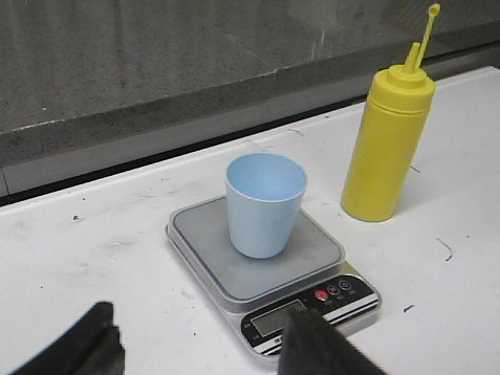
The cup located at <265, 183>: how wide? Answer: 6.5 cm.
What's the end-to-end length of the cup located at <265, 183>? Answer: 10.1 cm.
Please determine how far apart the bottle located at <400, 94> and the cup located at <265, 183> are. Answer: 15.7 cm.
